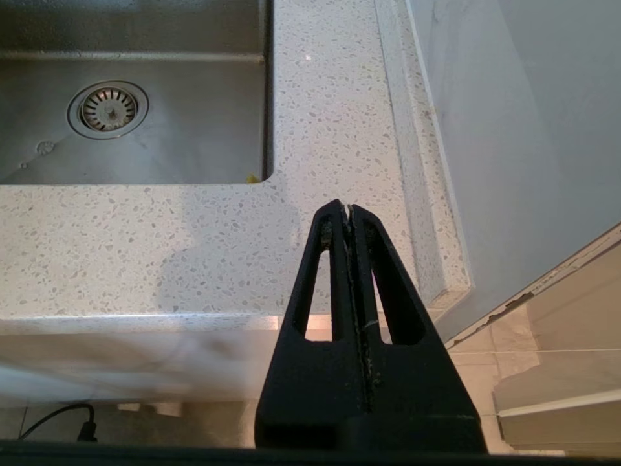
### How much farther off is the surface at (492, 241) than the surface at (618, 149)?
Approx. 7.5 centimeters.

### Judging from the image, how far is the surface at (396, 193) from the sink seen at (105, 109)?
Approx. 48.9 centimeters.

